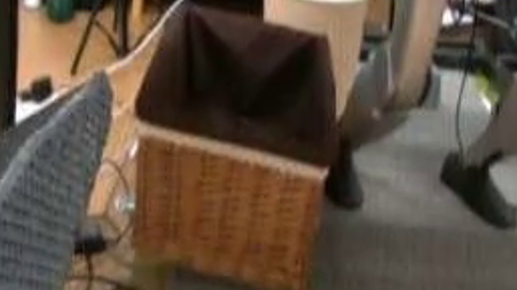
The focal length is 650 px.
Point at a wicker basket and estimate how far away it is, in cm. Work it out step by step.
Position in the image: (232, 212)
Endpoints: (137, 189), (315, 234)
Size in the image = √((315 - 137)² + (234 - 189)²) = 184 px
Physical size ≈ 28.8 cm
Distance from the camera = focal length × physical size / size in the image = 650 × 28.8 / 184 = 101.7 cm
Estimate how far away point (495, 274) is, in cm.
120.2
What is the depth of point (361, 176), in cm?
143.8
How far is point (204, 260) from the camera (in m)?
1.068
